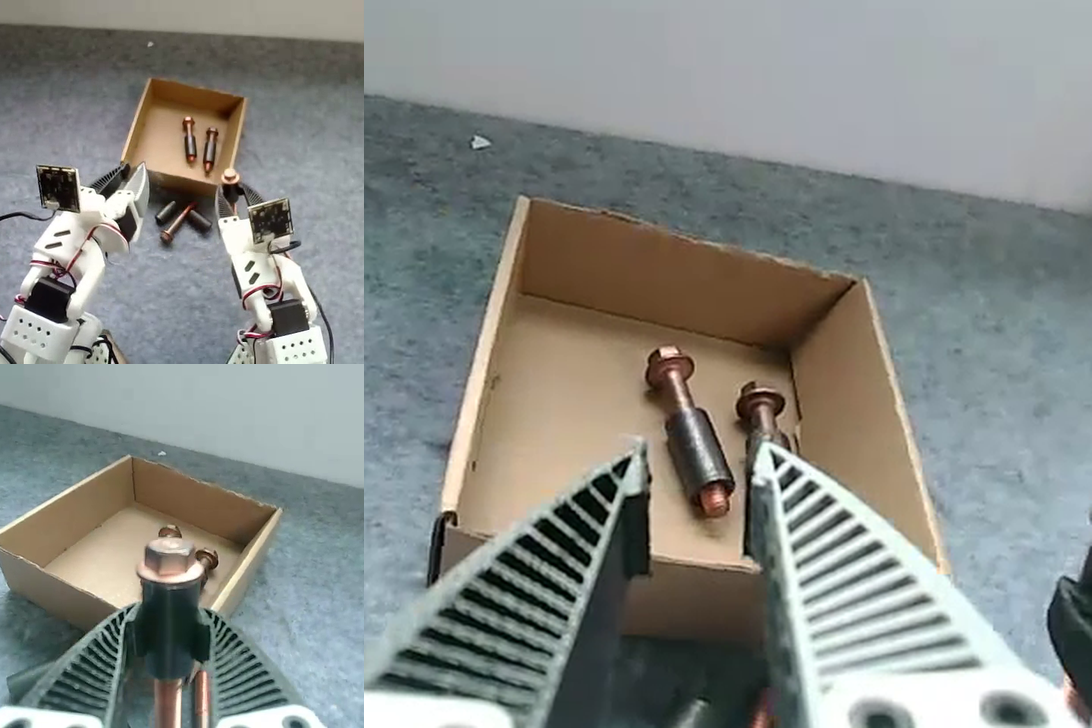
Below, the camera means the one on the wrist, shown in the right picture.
The distance between the lens and the point at [942, 339] is 0.43 meters.
The distance between the lens and the point at [1038, 511] is 0.36 meters.
The distance between the lens and the pale wall at [838, 32] is 0.46 meters.
The distance between the lens and the point at [829, 343] is 0.35 meters.
